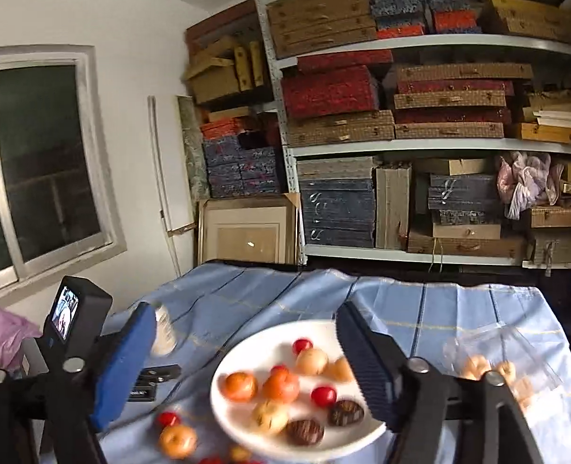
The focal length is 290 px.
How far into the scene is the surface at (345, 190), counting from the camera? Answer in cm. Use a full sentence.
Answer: The camera is separated from the surface at (345, 190) by 142.5 cm.
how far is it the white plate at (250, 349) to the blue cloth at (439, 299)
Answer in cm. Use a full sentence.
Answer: The blue cloth at (439, 299) lies at a distance from the white plate at (250, 349) of about 38.8 cm.
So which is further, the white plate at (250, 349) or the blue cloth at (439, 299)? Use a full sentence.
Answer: Of the white plate at (250, 349) and the blue cloth at (439, 299), the camera is farther from the blue cloth.
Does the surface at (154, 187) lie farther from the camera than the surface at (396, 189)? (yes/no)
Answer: yes
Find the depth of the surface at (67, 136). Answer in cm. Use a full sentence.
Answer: The surface at (67, 136) appears at a camera distance of 112.5 cm.
